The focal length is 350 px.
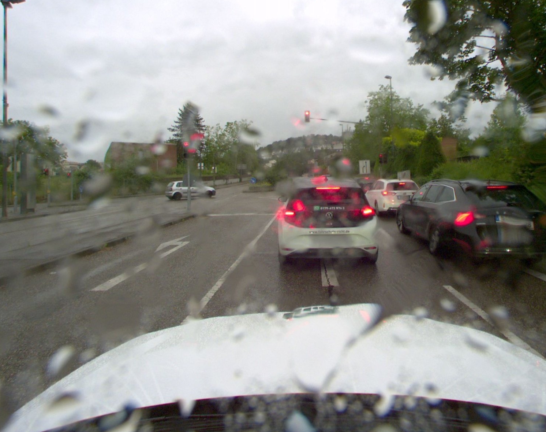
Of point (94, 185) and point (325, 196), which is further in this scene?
point (94, 185)

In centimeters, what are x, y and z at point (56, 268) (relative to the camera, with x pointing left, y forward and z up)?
(378, 683, -87)

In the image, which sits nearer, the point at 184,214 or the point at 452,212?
the point at 452,212

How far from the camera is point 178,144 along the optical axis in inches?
3163

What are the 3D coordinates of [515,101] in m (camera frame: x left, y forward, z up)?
(-8.86, 11.80, 4.10)

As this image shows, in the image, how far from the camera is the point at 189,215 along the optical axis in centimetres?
1425

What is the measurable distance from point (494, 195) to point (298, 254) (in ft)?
10.6

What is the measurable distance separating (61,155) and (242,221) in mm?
75969

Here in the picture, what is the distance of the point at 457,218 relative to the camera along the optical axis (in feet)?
18.0

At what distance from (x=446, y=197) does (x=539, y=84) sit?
7051mm

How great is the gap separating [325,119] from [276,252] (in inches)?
966

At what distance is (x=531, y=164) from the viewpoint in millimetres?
9797

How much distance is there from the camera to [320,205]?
5844 millimetres

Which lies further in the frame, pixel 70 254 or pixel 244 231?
pixel 244 231

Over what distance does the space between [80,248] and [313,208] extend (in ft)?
17.2

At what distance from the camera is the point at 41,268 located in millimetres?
6591

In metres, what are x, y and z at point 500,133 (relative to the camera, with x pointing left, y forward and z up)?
(-14.59, 21.02, 5.18)

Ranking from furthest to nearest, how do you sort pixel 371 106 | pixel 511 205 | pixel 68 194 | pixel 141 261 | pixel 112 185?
pixel 371 106 > pixel 112 185 > pixel 68 194 > pixel 141 261 > pixel 511 205

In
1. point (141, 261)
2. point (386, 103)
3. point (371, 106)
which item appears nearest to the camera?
point (141, 261)

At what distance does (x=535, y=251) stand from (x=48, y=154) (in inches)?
3335

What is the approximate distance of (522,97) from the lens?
11.3 m

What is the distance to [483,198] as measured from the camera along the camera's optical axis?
528cm

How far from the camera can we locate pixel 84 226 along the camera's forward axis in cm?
1286
